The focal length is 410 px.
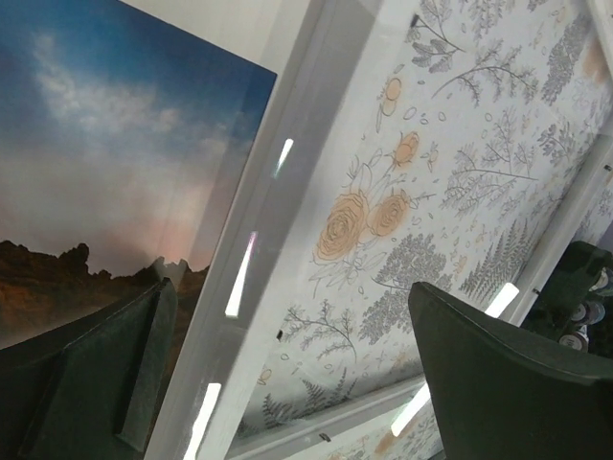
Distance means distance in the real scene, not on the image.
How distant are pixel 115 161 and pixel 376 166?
0.130 metres

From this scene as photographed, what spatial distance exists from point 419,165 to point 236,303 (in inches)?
5.43

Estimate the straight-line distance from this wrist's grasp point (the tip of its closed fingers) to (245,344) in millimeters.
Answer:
32

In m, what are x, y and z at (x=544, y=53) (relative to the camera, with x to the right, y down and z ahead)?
(0.160, -0.119, 0.279)

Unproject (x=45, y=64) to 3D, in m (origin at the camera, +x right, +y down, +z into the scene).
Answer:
(-0.065, -0.041, 0.100)

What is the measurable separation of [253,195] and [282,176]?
0.050 ft

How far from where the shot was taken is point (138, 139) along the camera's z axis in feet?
0.406

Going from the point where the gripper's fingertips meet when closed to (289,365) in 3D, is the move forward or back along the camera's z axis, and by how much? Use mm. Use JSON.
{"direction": "forward", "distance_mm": 93}

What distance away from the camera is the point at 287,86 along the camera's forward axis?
0.491ft

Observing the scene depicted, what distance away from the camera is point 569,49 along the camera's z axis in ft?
0.989

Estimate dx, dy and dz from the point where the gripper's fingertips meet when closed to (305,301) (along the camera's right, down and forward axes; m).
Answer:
(0.004, 0.018, 0.074)

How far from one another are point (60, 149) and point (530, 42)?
0.895 ft

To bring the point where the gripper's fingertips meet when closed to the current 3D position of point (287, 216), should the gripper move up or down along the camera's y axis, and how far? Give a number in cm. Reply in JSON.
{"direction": "up", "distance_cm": 2.5}

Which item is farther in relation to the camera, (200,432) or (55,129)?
(200,432)

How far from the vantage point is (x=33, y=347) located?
3.25 inches

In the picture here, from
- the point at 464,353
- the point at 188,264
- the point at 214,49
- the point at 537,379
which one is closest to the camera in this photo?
the point at 537,379

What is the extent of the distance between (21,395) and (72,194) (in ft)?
0.225

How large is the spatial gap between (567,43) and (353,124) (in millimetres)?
246

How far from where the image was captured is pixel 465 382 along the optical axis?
0.101 m

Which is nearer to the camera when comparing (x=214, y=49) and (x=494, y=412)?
(x=494, y=412)

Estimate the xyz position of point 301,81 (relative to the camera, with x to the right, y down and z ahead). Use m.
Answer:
(-0.002, -0.053, 0.147)

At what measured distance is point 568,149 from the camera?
40.2 centimetres

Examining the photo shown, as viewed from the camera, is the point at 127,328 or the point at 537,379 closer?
the point at 537,379

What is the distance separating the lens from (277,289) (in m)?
0.156

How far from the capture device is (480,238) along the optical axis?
1.153 feet

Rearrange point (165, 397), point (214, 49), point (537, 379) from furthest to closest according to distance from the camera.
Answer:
point (165, 397) > point (214, 49) > point (537, 379)

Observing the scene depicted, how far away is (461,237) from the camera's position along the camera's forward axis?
324mm
